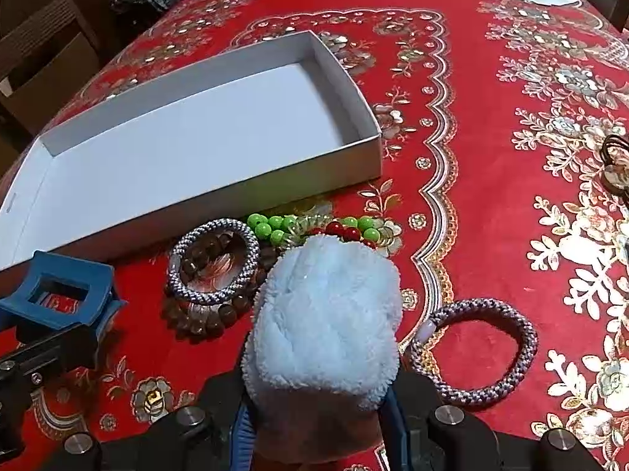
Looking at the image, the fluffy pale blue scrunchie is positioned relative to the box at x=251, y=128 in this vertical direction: down.
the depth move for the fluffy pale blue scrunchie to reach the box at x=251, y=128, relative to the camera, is farther
